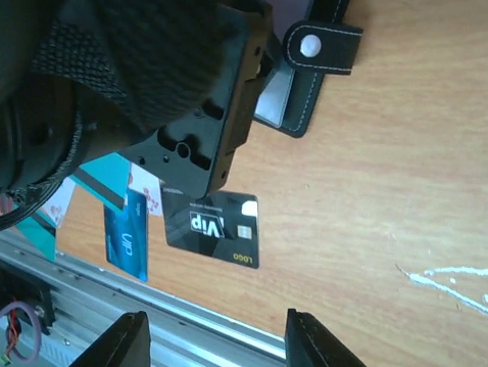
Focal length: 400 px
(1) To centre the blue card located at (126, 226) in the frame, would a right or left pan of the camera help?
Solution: left
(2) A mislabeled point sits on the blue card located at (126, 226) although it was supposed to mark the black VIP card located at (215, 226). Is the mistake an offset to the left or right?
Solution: left
